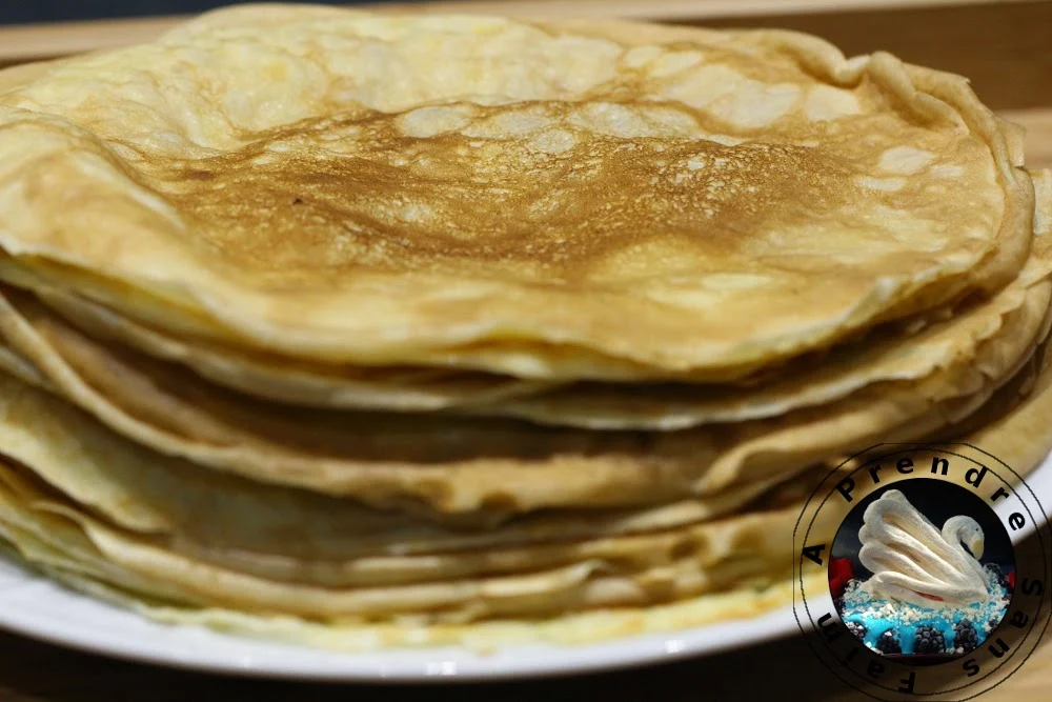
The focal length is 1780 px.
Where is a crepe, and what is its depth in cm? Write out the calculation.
Pixel: (563, 397)
Endpoints: (40, 294), (968, 353)
Apparent span = √((968 − 40)² + (353 − 294)²) = 930 px
Real span ≈ 20.5 cm
Depth = focal length × real span ÷ apparent span = 1780 × 20.5 ÷ 930 = 39.2 cm
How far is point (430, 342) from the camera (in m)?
0.38
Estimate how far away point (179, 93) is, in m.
0.55
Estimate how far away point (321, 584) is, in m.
0.40
